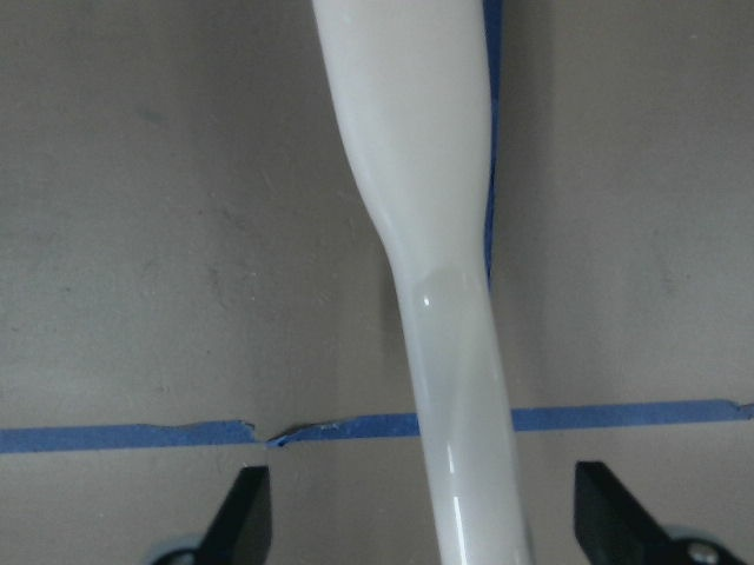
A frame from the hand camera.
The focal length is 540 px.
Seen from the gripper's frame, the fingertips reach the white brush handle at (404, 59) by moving 6 mm to the left, 112 mm up and 27 mm back.
